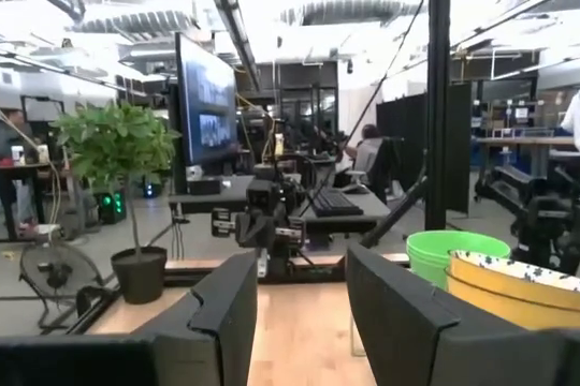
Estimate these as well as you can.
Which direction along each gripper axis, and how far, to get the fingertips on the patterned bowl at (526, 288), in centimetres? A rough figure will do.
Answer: right 18 centimetres / down 10 centimetres / forward 12 centimetres
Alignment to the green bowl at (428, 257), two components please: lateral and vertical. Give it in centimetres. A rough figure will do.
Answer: right 19 centimetres / down 16 centimetres
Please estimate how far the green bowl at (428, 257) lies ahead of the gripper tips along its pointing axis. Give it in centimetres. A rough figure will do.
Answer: 28 centimetres
